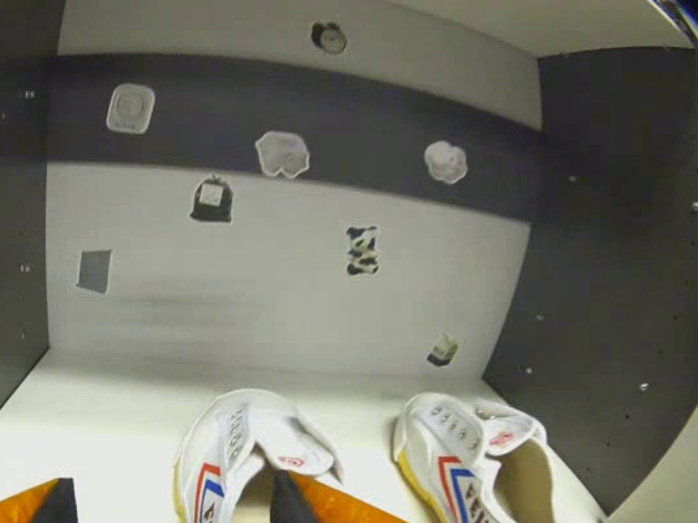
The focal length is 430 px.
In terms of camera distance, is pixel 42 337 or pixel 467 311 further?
pixel 467 311

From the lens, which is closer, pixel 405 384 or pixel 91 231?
pixel 91 231

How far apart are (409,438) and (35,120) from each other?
0.410 meters

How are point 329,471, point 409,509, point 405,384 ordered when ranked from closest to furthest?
1. point 329,471
2. point 409,509
3. point 405,384

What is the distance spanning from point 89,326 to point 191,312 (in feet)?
0.346

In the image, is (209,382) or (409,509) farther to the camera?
(209,382)

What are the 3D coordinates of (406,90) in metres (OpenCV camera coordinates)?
(0.068, -0.175, 0.362)

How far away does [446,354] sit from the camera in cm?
46.9

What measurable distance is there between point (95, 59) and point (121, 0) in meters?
0.070

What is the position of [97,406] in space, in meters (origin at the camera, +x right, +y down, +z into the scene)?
(-0.191, 0.132, 0.266)

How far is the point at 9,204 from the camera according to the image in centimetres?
22.3

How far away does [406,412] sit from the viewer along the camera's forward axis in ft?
1.064

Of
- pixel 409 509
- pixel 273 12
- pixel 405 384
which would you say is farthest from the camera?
pixel 405 384

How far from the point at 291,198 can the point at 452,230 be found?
168 mm

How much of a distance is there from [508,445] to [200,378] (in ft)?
0.919

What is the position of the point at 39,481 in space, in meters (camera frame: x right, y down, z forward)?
(-0.173, 0.156, 0.166)

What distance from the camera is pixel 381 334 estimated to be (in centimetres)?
43.6

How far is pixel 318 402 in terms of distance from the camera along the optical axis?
37.0 cm

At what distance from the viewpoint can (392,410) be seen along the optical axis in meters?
0.382

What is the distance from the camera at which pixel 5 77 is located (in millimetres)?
186

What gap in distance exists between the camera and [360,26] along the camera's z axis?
33.1cm

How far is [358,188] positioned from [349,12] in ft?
0.618

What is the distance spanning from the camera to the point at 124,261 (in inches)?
13.13
